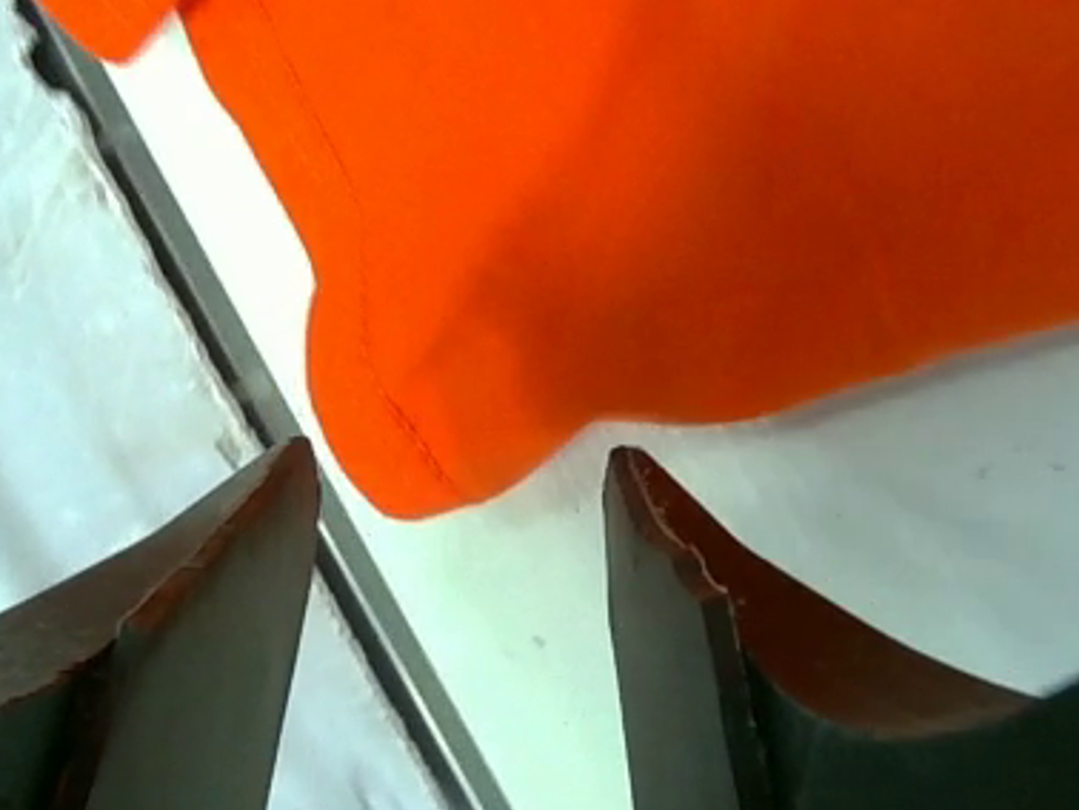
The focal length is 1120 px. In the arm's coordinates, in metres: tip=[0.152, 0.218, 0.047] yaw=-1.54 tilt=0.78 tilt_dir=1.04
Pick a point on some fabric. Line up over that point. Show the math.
Fabric: at (763, 29)
Where the gripper would land: (571, 398)
Offset right in the image ≈ 0.021 m
Offset up in the image ≈ 0.056 m
Image right, in the arm's axes = (cos(yaw), sin(yaw)) = (cos(-1.54), sin(-1.54)) = (0.031, -1.000)
Image up, in the arm's axes = (-sin(yaw), cos(yaw)) = (1.000, 0.031)
Move = offset right × image right + offset up × image up = 0.021 × (0.031, -1.000) + 0.056 × (1.000, 0.031) = (0.057, -0.019) m
Target = tip + move = (0.152, 0.218) + (0.057, -0.019) = (0.209, 0.199) m
Distance to move = √(0.057² + (-0.019)²) = 0.060 m
Lined up already (within 0.02 m)? 0.060 ≥ 0.02, so no
